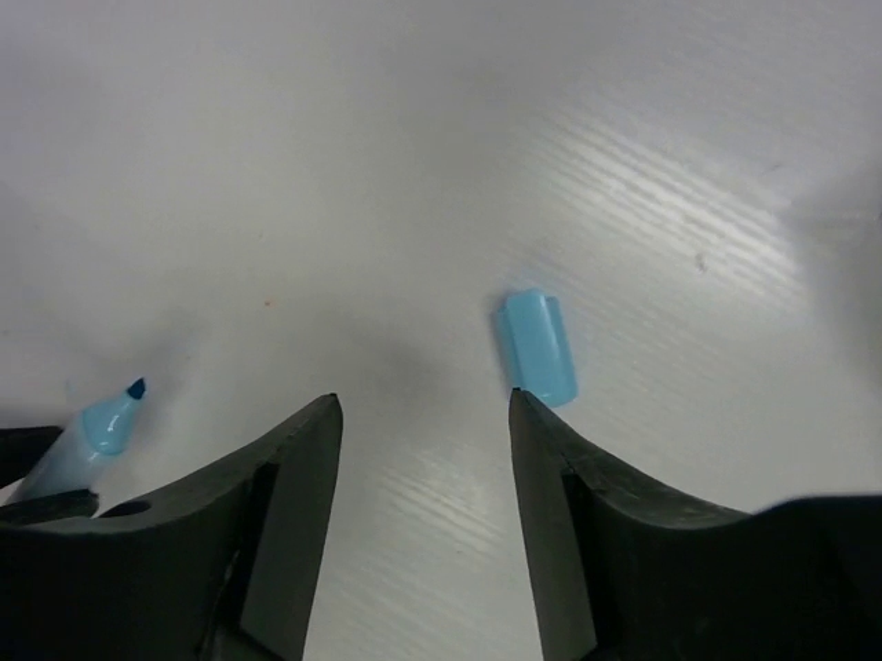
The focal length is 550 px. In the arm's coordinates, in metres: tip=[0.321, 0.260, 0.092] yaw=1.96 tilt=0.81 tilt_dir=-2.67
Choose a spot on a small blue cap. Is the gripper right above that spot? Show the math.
Small blue cap: at (531, 331)
Where the gripper would land: (446, 372)
Gap right in the picture ~ 0.032 m
Gap up in the picture ~ 0.016 m
Picture right, in the arm's axes = (cos(yaw), sin(yaw)) = (cos(1.96), sin(1.96)) = (-0.379, 0.925)
Picture up, in the arm's axes = (-sin(yaw), cos(yaw)) = (-0.925, -0.379)
Move = gap right * picture right + gap up * picture up = 0.032 * (-0.379, 0.925) + 0.016 * (-0.925, -0.379) = (-0.027, 0.024) m
Target = tip + move = (0.321, 0.260) + (-0.027, 0.024) = (0.294, 0.284) m
Distance to move = sqrt((-0.027)**2 + 0.024**2) = 0.036 m
Lined up (within 0.02 m)? 0.036 >= 0.02, so no
